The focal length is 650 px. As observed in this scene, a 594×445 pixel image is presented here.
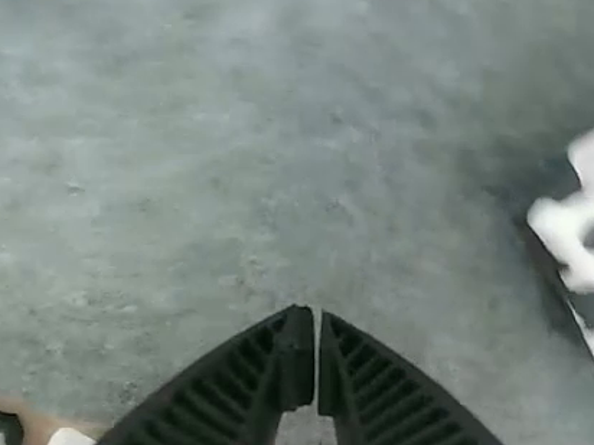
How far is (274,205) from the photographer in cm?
23.1

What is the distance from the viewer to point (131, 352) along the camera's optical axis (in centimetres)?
23.5

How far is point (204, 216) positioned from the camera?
9.01 inches

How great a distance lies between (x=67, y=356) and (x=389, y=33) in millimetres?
158

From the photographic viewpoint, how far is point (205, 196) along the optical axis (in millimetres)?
228

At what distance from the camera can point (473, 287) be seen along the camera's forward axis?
244 millimetres

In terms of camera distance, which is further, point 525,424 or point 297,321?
point 525,424

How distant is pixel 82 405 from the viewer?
23.6 cm

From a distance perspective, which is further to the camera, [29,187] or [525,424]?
[525,424]

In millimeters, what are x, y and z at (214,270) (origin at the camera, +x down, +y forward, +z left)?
(17, 233, 29)

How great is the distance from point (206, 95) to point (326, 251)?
0.068 meters

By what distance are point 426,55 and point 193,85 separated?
81 millimetres

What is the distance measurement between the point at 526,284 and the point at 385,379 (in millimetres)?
155

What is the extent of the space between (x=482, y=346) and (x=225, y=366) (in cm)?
16.2

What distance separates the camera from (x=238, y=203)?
229 millimetres

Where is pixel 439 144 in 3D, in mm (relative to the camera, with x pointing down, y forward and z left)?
(-28, 232, -51)

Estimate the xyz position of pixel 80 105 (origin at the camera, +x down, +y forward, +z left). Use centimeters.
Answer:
(-3.8, 21.9, 7.0)

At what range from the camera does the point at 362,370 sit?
11.3 centimetres

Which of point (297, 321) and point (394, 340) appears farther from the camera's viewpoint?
point (394, 340)

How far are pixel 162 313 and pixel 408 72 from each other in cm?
12.1

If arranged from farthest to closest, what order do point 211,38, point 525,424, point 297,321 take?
point 525,424 > point 211,38 > point 297,321

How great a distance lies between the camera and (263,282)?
0.236 meters

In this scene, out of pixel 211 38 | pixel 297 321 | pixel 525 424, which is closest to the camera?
pixel 297 321
